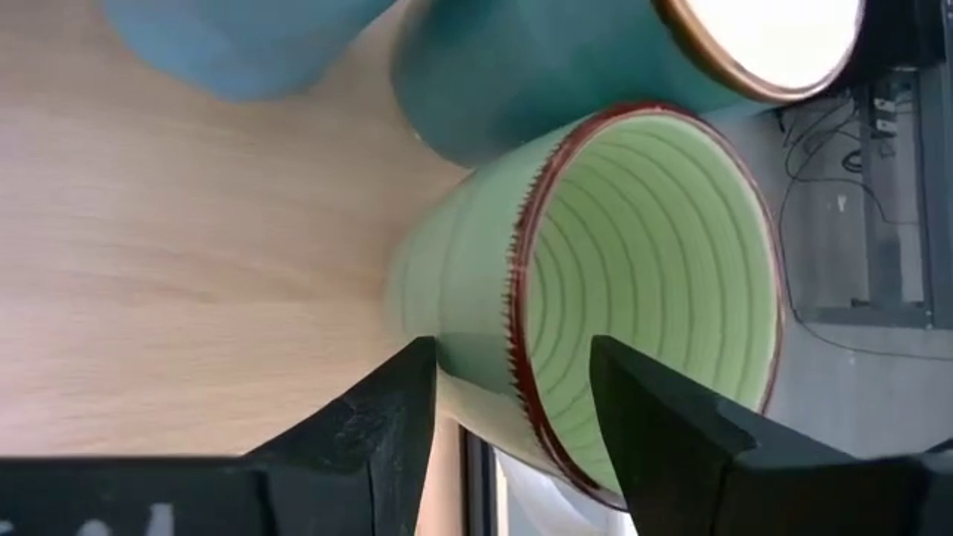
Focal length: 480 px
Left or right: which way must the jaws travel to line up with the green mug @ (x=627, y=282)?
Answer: right
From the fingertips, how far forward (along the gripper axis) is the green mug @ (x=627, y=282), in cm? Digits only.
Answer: 4
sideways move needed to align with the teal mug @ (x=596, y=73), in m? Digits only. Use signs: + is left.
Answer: -0.02
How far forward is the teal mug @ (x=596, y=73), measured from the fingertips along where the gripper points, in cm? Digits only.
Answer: 3
